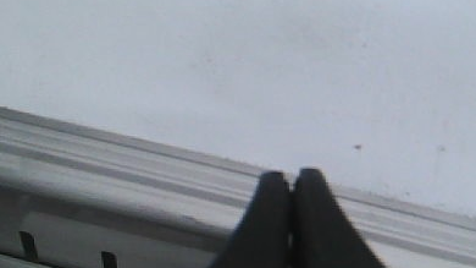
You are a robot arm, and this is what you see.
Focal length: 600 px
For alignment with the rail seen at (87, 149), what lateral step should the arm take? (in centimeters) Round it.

My estimate is 6 cm to the left.

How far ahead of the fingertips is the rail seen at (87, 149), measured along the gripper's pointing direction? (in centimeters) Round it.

5 cm ahead.

